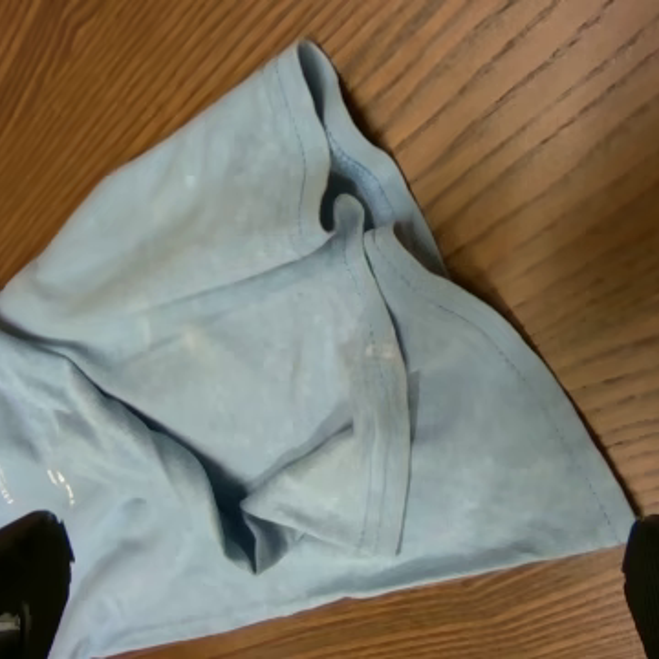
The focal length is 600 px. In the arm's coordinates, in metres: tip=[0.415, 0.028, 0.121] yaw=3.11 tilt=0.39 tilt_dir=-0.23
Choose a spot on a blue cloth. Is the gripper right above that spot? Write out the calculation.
Blue cloth: pixel (231, 385)
Spot straight below the gripper: (483, 312)
Gap right in the image ≈ -0.099 m
Gap up in the image ≈ -0.042 m
Image right, in the arm's axes = (cos(yaw), sin(yaw)) = (cos(3.11), sin(3.11)) = (-1.000, 0.032)
Image up, in the arm's axes = (-sin(yaw), cos(yaw)) = (-0.032, -1.000)
Move = gap right × image right + gap up × image up = -0.099 × (-1.000, 0.032) + (-0.042) × (-0.032, -1.000) = (0.100, 0.039) m
Target = tip + move = (0.415, 0.028) + (0.100, 0.039) = (0.515, 0.067) m
Distance to move = √(0.100² + 0.039²) = 0.107 m
Lined up (within 0.02 m)? 0.107 ≥ 0.02, so no
